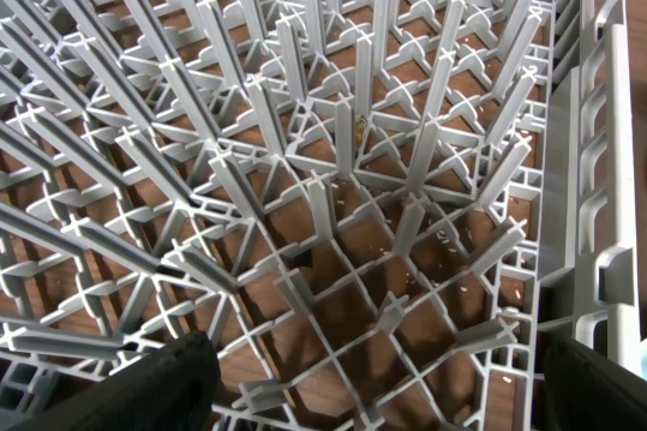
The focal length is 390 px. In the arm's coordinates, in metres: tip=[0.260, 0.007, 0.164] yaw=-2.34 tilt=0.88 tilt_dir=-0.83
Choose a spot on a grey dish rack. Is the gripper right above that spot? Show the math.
Grey dish rack: at (59, 89)
Spot straight below the gripper: (357, 377)
Offset right in the picture ≈ -0.230 m
Offset up in the picture ≈ 0.193 m
Picture right, in the arm's axes = (cos(yaw), sin(yaw)) = (cos(-2.34), sin(-2.34)) = (-0.696, -0.718)
Picture up, in the arm's axes = (-sin(yaw), cos(yaw)) = (0.718, -0.696)
Move = offset right × picture right + offset up × picture up = -0.230 × (-0.696, -0.718) + 0.193 × (0.718, -0.696) = (0.299, 0.031) m
New position = tip + move = (0.260, 0.007) + (0.299, 0.031) = (0.559, 0.038) m
Length of the move = √(0.299² + 0.031²) = 0.301 m
Lined up (within 0.02 m)? 0.301 ≥ 0.02, so no
